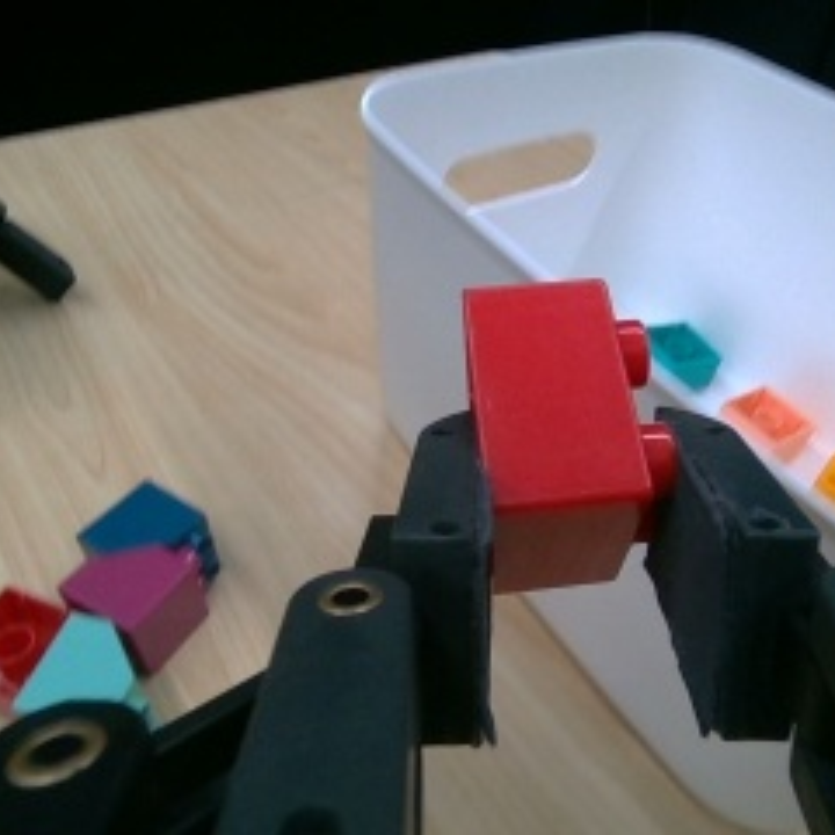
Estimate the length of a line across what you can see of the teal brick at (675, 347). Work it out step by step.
Physical size ~ 4.0 cm
Edge pixels: (653, 324), (709, 381)
Apparent size = sqrt((709 - 653)**2 + (381 - 324)**2) = 80 px
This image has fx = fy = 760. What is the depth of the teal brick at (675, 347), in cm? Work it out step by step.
Depth = focal length * physical size / apparent size = 760 * 4.0 / 80 = 38.0 cm
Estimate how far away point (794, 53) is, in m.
1.450
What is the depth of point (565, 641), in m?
0.265
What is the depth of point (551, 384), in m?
0.097
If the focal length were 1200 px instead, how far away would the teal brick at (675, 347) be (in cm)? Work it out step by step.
Depth = focal length * physical size / apparent size = 1200 * 4.0 / 80 = 60.0 cm
